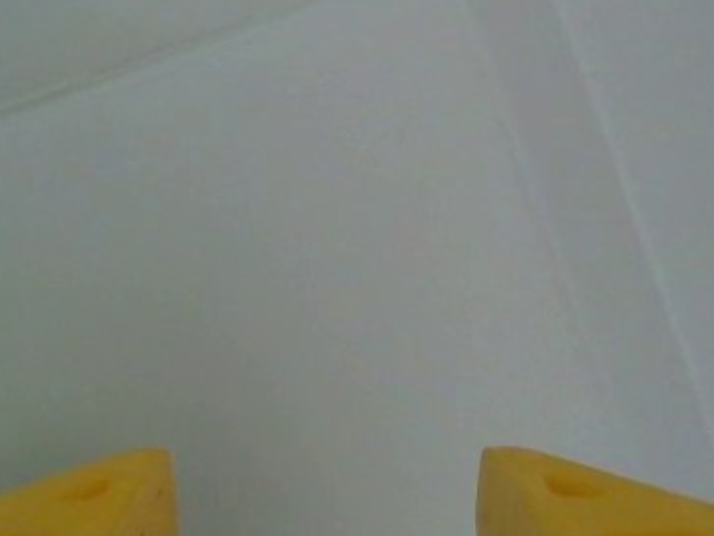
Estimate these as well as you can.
**Question:** ok so the point at <583, 325> and the point at <16, 347>, which one is further away from the camera in this shot
**Answer:** It would be the point at <583, 325>.

**Question:** Say the depth of the point at <190, 491>. No need to be exact.
**Answer:** Estimated at 118 mm.

**Question:** Let me know the depth of the point at <362, 83>. No need to be exact.
**Answer:** Close to 140 mm.

**Question:** What's the straight distance from the point at <16, 347> over to the point at <362, 83>? No need to be exact.
**Answer:** Around 75 mm, point to point.

**Question:** Depth estimate for the point at <357, 137>, please. No need to be exact.
**Answer:** It's 139 mm away.

